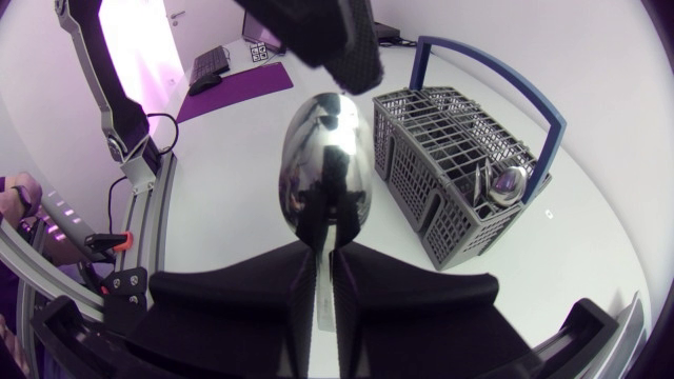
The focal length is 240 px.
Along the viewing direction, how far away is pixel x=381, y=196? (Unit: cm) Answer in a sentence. Measured from the camera, pixel x=381, y=196 is 34.5 cm away.
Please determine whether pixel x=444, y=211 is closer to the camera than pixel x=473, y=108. Yes
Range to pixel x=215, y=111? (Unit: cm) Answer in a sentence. The z-distance from the camera to pixel x=215, y=111 is 57.3 cm.
